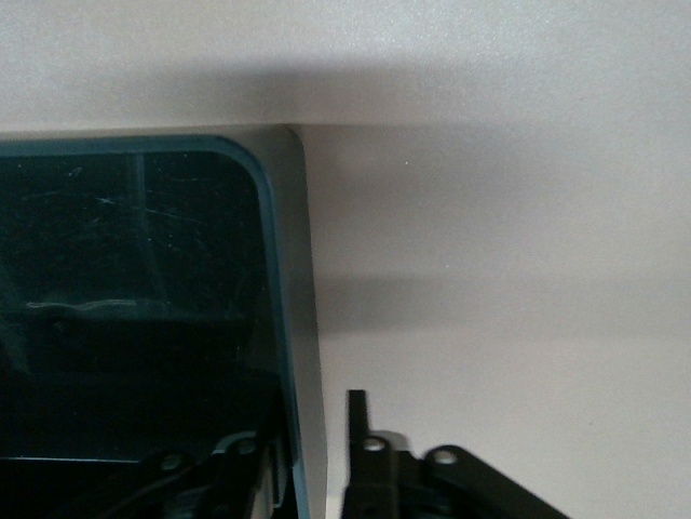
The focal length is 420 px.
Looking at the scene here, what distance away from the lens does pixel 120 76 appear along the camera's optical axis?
17.9cm

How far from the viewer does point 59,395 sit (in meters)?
0.22

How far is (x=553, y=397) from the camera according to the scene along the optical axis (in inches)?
9.26

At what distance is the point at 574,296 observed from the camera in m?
0.21

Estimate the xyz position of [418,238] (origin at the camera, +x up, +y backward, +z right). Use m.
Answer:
(0.011, -0.201, 0.034)

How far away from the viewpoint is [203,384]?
0.22 m

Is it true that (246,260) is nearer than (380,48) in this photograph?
No

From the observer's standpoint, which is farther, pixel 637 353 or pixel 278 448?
pixel 637 353

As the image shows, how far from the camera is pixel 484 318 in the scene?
0.22 m

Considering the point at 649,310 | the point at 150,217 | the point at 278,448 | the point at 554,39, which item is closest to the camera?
the point at 278,448

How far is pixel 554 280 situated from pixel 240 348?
0.527 ft

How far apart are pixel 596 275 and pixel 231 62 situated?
195mm

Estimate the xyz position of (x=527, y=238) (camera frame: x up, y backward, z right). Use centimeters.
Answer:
(1.1, -19.7, 8.5)

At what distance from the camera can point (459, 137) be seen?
18.0 centimetres

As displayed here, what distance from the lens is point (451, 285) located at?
0.689ft

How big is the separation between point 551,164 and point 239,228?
0.14 metres

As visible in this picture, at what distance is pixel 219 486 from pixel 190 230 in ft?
0.39
